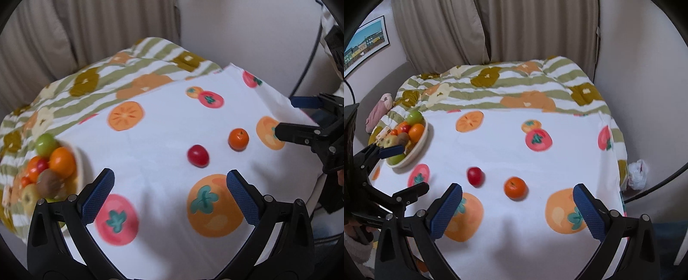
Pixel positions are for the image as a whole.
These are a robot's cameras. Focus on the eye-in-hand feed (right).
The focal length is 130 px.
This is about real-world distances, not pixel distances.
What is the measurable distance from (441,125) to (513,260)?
0.39 meters

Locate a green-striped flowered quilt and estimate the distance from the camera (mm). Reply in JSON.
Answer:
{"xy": [516, 90], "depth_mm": 719}

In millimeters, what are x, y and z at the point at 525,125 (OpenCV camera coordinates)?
(22, -51, 313)

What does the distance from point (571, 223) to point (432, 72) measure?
1.86 m

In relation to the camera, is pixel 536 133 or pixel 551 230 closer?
pixel 551 230

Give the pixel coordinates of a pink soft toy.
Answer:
[379, 109]

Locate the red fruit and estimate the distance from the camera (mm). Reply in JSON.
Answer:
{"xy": [475, 176], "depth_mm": 223}

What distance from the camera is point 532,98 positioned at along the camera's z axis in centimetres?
65.7

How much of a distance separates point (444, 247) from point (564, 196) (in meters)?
0.24

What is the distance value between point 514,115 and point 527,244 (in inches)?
11.53

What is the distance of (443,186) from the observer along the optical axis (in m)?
0.24

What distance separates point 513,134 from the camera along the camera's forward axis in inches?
11.86

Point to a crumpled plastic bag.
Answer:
(637,174)

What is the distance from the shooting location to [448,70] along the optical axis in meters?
1.22

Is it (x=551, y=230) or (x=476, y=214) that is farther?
(x=476, y=214)

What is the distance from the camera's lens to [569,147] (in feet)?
0.87

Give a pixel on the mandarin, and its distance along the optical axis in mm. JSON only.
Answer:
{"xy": [515, 187], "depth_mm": 198}

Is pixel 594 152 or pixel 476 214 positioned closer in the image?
pixel 476 214

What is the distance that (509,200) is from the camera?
0.21 meters

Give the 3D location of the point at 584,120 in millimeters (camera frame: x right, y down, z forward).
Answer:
(176, -68, 304)

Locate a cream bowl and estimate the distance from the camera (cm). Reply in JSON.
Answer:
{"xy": [419, 143], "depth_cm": 27.2}

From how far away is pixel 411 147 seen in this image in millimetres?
292

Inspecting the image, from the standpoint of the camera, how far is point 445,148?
29.6cm
